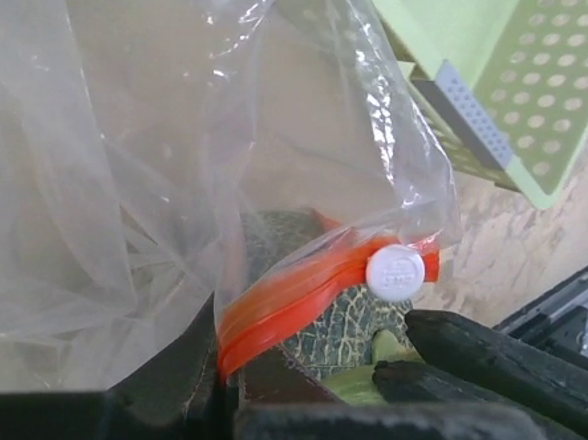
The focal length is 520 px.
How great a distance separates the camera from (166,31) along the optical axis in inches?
8.47

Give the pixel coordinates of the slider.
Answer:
(397, 272)

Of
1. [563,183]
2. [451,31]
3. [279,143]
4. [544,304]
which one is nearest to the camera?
[279,143]

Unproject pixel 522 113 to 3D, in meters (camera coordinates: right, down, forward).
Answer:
(0.146, -0.068, 0.337)

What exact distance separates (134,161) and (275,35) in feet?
0.270

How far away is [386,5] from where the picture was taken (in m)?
0.181

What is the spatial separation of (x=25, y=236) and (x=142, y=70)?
0.084m

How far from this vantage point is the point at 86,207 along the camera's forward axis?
8.19 inches

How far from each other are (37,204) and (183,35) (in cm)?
9.4

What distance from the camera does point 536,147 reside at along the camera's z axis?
321 mm

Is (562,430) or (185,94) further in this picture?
(185,94)

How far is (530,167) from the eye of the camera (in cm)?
31.9

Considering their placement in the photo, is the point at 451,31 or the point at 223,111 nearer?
the point at 223,111

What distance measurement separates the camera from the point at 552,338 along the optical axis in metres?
0.557

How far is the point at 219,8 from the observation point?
21.7cm

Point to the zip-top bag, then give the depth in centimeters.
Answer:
[97, 129], 20.9 centimeters

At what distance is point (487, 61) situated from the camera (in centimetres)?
36.6

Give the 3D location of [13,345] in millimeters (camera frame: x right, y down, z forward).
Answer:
(-114, 51, 203)

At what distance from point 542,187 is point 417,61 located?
0.489ft
